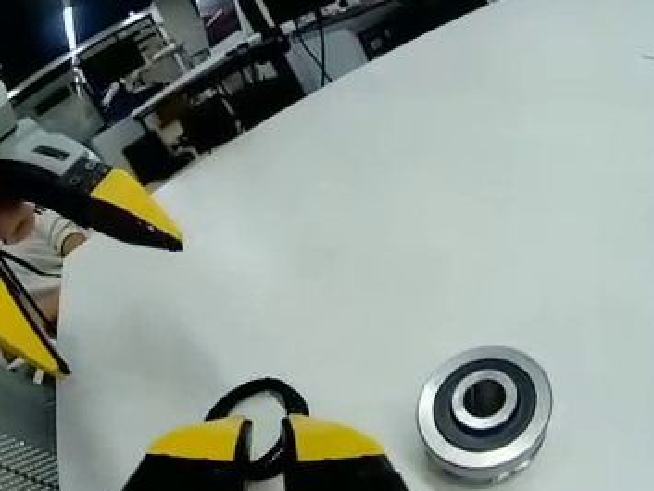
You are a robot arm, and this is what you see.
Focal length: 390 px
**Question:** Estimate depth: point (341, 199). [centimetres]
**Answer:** Its depth is about 27.5 cm.

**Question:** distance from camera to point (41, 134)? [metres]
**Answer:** 0.167 m from the camera.

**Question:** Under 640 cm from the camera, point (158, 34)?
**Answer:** yes

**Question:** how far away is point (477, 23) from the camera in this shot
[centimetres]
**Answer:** Roughly 61.0 cm.

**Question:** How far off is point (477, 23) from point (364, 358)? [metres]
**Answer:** About 0.697 m apart.

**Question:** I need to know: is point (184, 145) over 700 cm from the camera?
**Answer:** no

